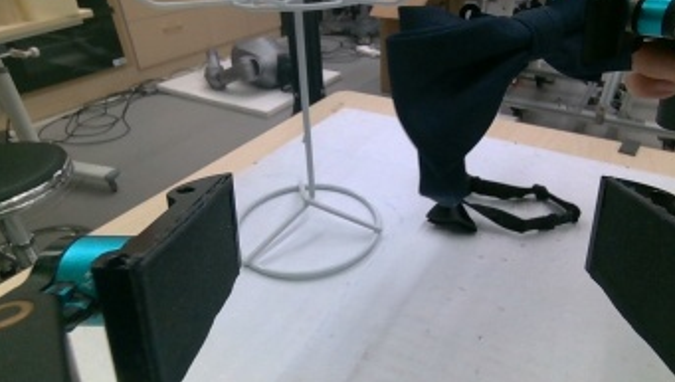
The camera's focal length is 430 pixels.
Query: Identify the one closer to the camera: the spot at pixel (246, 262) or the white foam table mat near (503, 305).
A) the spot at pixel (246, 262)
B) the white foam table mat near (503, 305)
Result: B)
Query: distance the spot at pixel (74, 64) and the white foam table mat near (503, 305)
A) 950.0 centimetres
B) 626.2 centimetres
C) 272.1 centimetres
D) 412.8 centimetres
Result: C)
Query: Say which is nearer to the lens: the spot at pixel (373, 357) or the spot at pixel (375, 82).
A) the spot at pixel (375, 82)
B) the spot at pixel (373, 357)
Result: B)
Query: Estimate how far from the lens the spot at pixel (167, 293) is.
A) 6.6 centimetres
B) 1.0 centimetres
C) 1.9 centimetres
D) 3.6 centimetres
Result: A)
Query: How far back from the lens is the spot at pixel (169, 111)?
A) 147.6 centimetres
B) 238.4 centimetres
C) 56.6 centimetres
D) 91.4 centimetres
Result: B)
